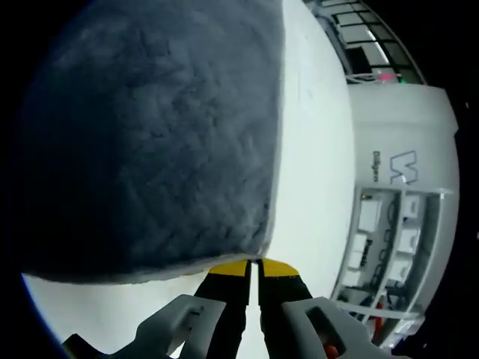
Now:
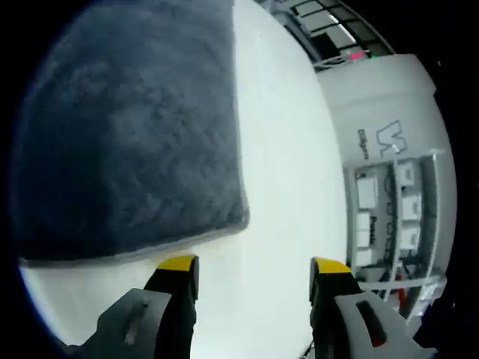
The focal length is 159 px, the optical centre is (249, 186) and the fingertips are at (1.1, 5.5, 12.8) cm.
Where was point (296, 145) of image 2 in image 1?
[322, 159]
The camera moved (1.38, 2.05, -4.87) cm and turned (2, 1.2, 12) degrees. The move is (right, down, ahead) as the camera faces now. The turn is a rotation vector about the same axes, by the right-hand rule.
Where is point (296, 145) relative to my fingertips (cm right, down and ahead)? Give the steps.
In image 1: (322, 159)
Lens distortion: too large to triangulate
Depth ≈ 29.8 cm
Right of the camera ≈ 9.3 cm
Down from the camera ≈ -8.2 cm
From the fingertips = (right, down, depth) - fingertips = (9.3, -8.2, 29.8) - (1.1, 5.5, 12.8) = (8.2, -13.7, 17.0) cm
Between the fingers? no
